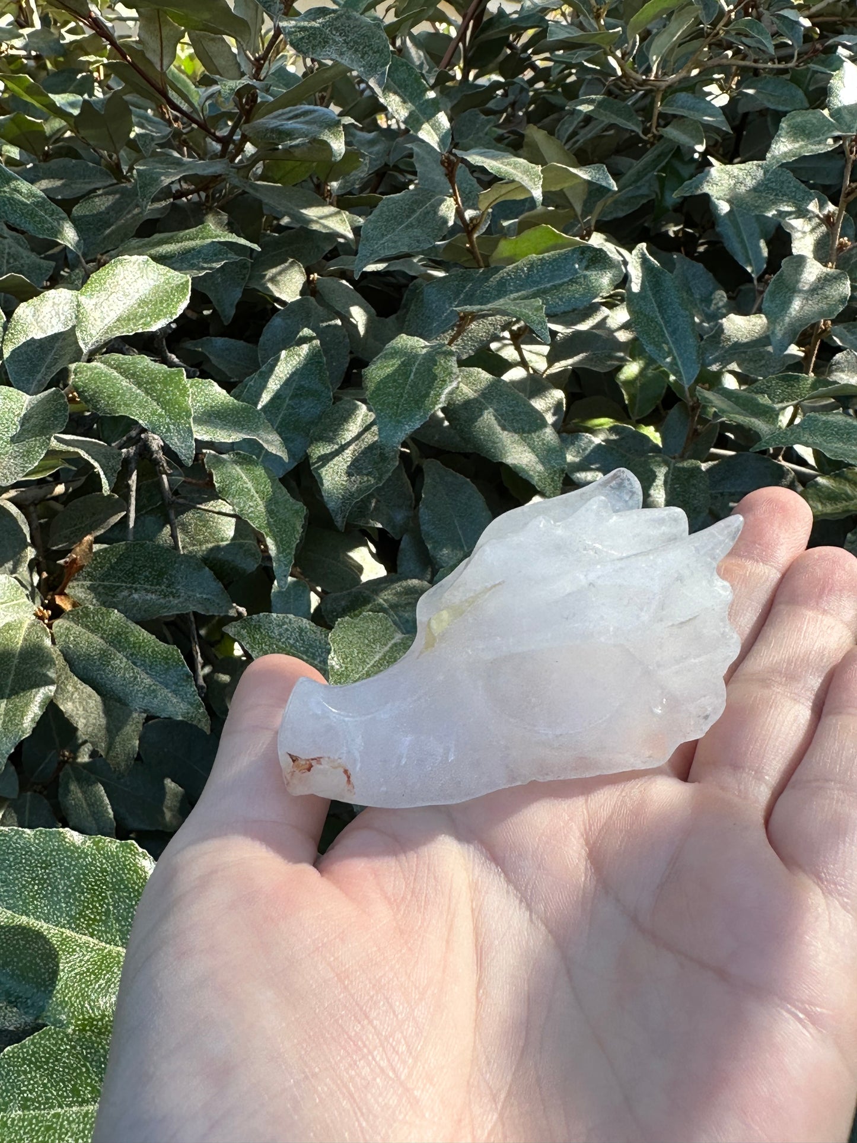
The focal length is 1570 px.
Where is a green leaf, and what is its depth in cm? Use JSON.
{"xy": [149, 582], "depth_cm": 44.0}
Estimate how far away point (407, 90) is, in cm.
45.3
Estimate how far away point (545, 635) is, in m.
0.41
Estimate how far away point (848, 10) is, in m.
0.58
